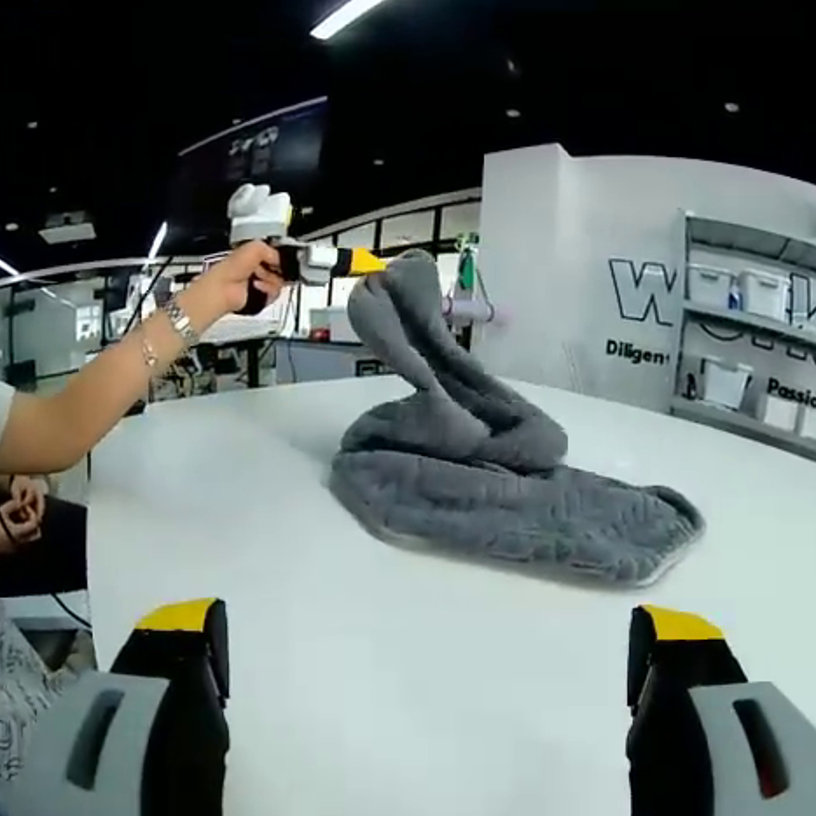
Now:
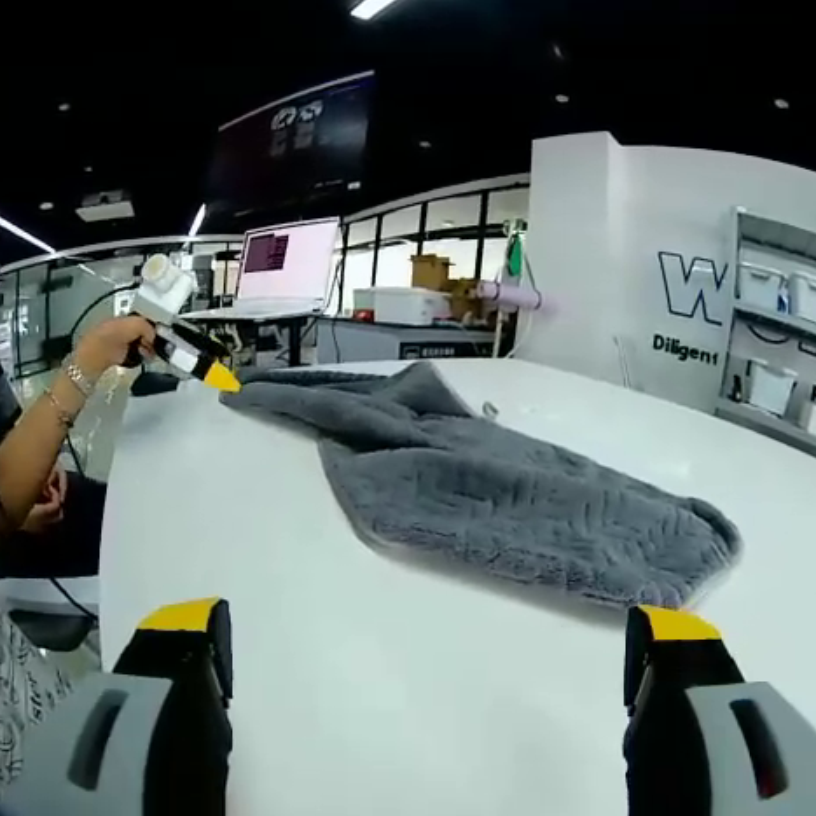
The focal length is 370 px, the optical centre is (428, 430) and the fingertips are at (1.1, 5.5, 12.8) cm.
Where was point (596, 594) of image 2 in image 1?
[581, 564]
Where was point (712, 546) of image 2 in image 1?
[677, 524]
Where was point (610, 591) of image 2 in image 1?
[592, 561]
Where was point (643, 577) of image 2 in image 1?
[620, 550]
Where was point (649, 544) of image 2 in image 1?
[622, 524]
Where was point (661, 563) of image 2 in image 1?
[634, 539]
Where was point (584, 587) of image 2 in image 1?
[571, 559]
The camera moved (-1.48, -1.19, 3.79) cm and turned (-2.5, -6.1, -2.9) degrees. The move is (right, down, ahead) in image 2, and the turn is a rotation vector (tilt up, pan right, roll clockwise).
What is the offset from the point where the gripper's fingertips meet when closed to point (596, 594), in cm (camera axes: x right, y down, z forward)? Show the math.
Same point in image 1: (581, 564)
Lens distortion: too large to triangulate
Depth by eye: about 18.9 cm
Right of the camera: about 10.0 cm
Down from the camera: about 9.8 cm
Offset = (right, down, depth) - fingertips = (10.0, 9.8, 18.9) - (1.1, 5.5, 12.8) = (8.9, 4.3, 6.1) cm
Would the fingertips close on that exact spot? no
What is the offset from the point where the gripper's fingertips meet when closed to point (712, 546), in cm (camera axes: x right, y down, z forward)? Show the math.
Same point in image 1: (677, 524)
Lens distortion: too large to triangulate
Depth by eye: about 23.4 cm
Right of the camera: about 24.0 cm
Down from the camera: about 9.8 cm
Offset = (right, down, depth) - fingertips = (24.0, 9.8, 23.4) - (1.1, 5.5, 12.8) = (22.9, 4.3, 10.6) cm
Would the fingertips close on that exact spot? no
